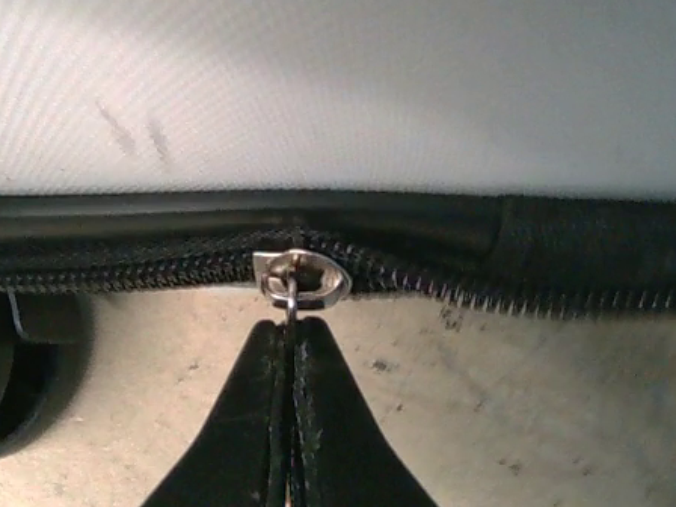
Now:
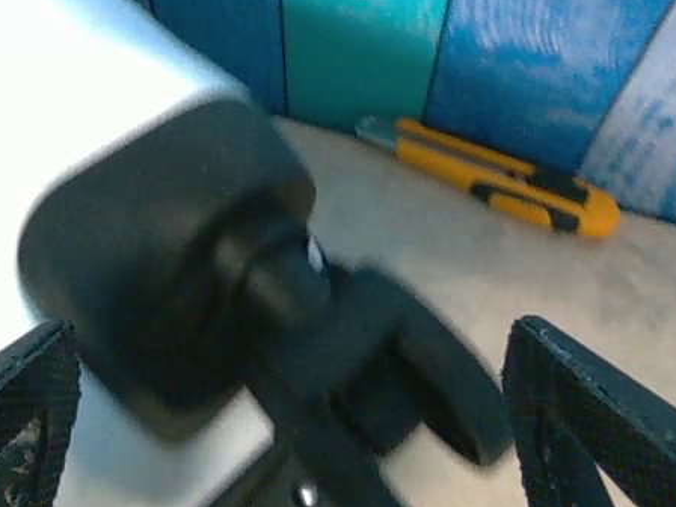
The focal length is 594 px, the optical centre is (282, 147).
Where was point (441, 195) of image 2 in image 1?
out of view
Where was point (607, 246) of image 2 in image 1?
out of view
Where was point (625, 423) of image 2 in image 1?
on the gripper
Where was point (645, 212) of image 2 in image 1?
out of view
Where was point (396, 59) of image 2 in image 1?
out of view
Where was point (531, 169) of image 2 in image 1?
out of view
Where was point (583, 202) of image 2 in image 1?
out of view
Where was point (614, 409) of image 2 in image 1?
on the gripper
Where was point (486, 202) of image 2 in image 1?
out of view
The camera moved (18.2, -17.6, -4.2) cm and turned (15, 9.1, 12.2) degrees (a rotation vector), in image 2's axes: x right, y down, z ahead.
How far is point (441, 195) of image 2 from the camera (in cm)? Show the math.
Same point in image 1: out of view, so can't triangulate
Estimated depth ≈ 36.1 cm
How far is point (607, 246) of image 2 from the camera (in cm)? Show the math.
Same point in image 1: out of view, so can't triangulate
Estimated depth ≈ 33.4 cm
